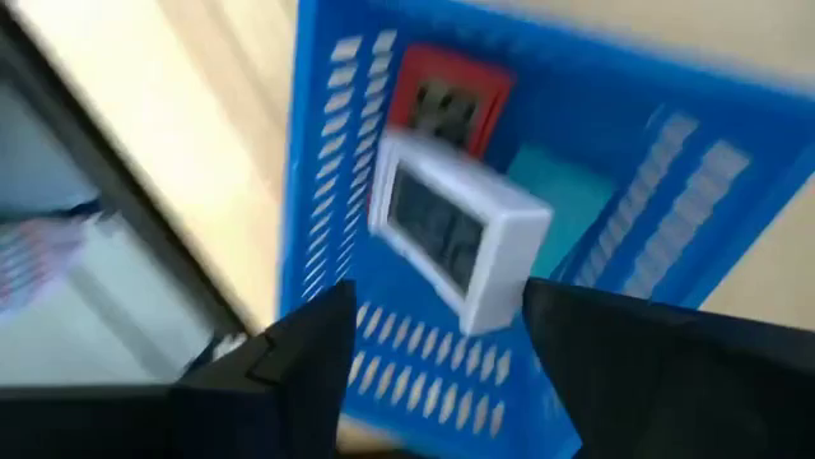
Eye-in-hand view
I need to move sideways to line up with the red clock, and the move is 5 millimetres to the right.
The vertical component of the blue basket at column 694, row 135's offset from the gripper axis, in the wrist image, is 39 millimetres up.
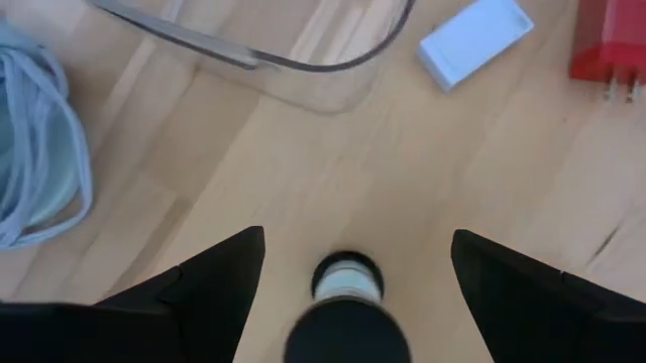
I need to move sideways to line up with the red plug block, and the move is 150 millimetres to the right.
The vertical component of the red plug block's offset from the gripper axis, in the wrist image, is 60 millimetres up.
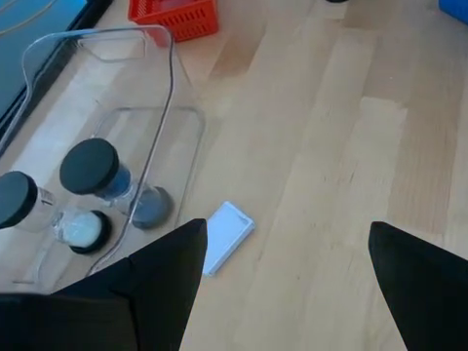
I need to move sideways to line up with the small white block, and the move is 36 millimetres to the left.
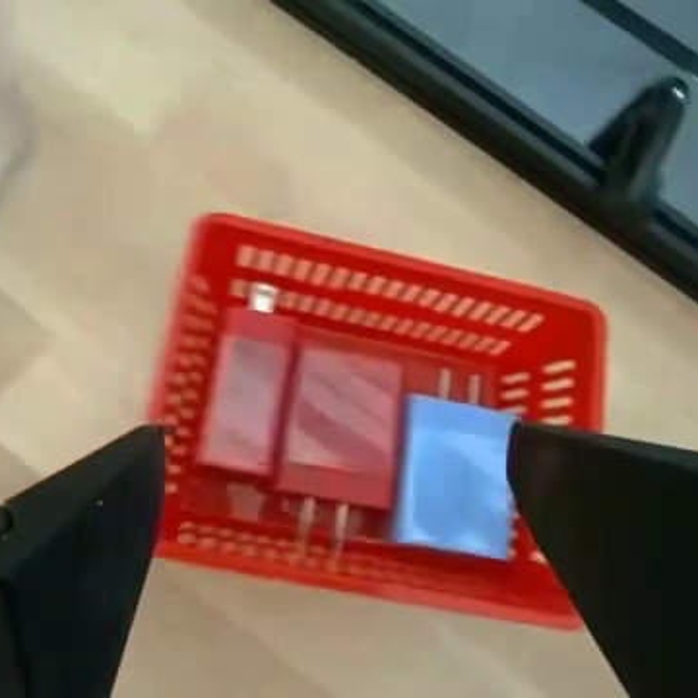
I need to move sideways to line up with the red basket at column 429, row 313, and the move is 45 millimetres to the right.
